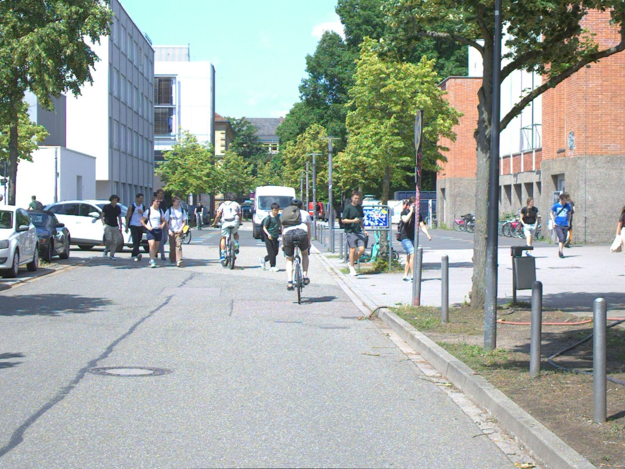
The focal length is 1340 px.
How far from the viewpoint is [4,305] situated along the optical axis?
20039 millimetres

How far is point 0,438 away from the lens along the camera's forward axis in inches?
347

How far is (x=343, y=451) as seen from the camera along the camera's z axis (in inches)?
332

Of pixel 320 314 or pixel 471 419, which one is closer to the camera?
pixel 471 419

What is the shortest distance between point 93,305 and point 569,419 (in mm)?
12802

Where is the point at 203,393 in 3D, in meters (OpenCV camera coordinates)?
(-0.90, 1.30, 11.02)

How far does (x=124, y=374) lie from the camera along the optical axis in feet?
40.4

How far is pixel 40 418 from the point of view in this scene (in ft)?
31.8

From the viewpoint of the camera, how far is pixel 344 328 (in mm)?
17691

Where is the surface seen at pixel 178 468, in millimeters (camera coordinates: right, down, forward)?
(-789, 1365, 7853)

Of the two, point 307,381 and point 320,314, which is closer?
point 307,381

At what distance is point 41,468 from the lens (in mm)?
7818

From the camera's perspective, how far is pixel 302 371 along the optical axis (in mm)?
12619

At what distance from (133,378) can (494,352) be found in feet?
11.3

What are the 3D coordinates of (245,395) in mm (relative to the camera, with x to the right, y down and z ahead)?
(-553, 1312, 10976)

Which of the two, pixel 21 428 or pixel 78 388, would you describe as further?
pixel 78 388

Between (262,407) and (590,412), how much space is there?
255cm

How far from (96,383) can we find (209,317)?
7549mm

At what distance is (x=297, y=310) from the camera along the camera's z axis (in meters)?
20.6

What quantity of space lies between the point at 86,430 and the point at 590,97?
130ft

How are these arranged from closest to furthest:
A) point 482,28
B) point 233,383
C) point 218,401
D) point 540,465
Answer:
point 540,465, point 218,401, point 233,383, point 482,28

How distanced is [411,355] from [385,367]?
1.07 meters

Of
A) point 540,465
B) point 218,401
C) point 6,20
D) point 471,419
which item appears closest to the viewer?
point 540,465
